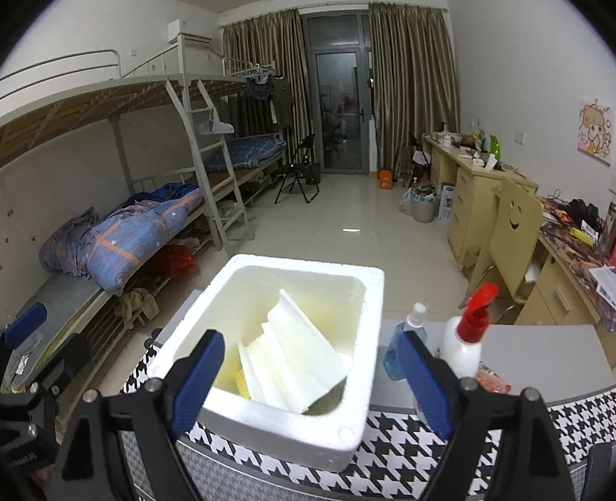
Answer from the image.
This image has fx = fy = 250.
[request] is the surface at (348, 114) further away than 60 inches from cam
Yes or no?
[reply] yes
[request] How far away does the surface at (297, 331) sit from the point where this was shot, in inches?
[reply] 9.7
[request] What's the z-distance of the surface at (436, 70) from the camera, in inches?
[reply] 94.7
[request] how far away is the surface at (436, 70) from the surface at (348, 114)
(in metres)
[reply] 1.498
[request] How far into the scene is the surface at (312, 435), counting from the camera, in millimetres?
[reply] 120
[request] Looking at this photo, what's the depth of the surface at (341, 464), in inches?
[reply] 5.7
